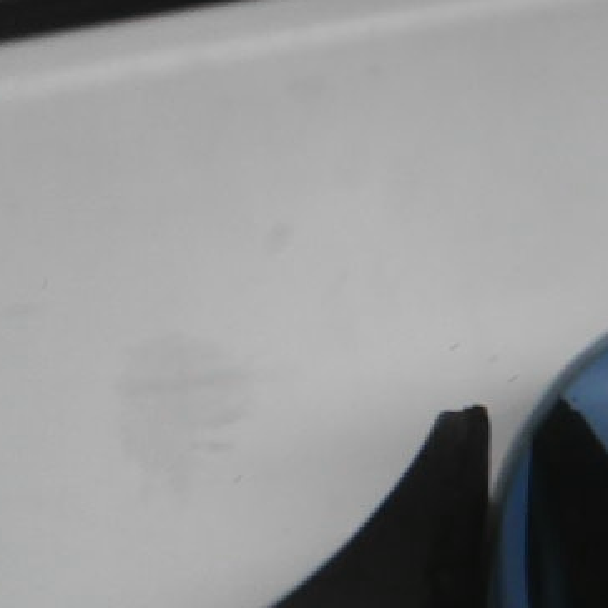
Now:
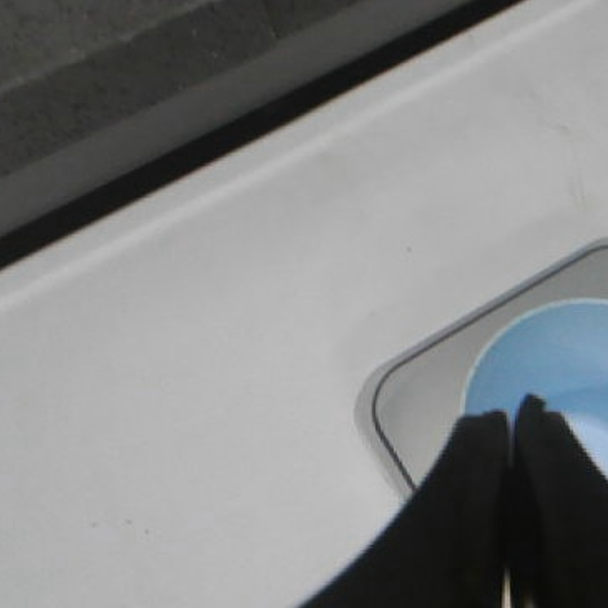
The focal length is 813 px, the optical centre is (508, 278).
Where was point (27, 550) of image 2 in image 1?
[386, 339]
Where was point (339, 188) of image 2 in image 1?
out of view
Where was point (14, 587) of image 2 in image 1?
[363, 378]
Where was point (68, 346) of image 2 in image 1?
[471, 100]
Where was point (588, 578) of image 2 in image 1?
on the gripper
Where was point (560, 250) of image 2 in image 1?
out of view
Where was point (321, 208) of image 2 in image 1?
out of view
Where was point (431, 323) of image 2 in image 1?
out of view
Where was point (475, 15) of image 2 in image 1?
out of view
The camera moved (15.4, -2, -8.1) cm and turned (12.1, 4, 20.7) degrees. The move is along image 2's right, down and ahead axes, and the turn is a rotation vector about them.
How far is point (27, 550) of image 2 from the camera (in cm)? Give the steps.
In image 1: (386, 339)
Lens distortion: small
Without the rotation = (386, 339) rotated by (-12.1, -4, -20.7) degrees = (385, 568)
Disparity in x = 385 - 27 = 358 px
Pixels from centre = 385 - 508 = -123 px
Depth = (focal length * move right - pixels from centre * move ahead) / disparity = (813 * 15.4 - (-123) * (-8.1)) / 358 = (12520.2 - 996.3) / 358 = 11523.9 / 358 = 32.2 cm
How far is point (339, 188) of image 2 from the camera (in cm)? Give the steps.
In image 1: out of view, so can't triangulate
Estimated depth ~ 40.5 cm
